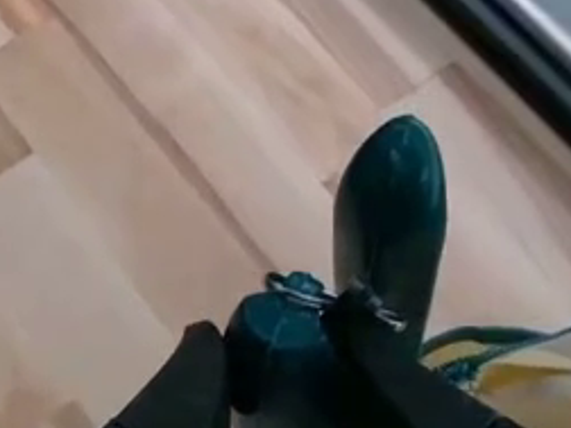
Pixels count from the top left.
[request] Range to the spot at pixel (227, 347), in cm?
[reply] 10.1 centimetres
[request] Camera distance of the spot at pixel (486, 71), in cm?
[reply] 34.1 centimetres
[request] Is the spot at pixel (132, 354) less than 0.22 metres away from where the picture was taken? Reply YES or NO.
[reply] NO
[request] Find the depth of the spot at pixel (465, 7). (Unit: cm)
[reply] 33.4 centimetres
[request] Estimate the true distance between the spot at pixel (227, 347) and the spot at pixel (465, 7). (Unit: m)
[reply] 0.271 metres
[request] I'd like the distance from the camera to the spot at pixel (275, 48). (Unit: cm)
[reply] 33.5 centimetres
